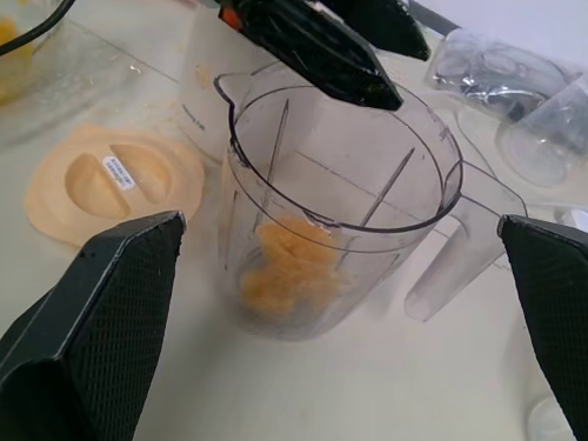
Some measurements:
Input: The point at (x=47, y=298) and the point at (x=176, y=178): distance? In mm, please. Return JSON.
Output: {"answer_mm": 327}
Input: Tell me how far into the scene the point at (x=47, y=298) sits, measured from the camera. In mm, please. Return JSON.
Output: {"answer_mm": 65}
Input: Looking at this photo, what's the depth of the point at (x=45, y=214)? In mm, please. Return JSON.
Output: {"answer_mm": 333}
Input: Please report the distance between the lens and the point at (x=274, y=55). In mm, please. Return JSON.
Output: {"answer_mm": 227}
Input: Is it the point at (x=179, y=196) or the point at (x=282, y=285) that's closer to the camera? Return JSON.
Output: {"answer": "point at (x=282, y=285)"}
Input: Is the point at (x=274, y=54) in front of the point at (x=176, y=178), as seen from the camera? Return JSON.
Output: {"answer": true}
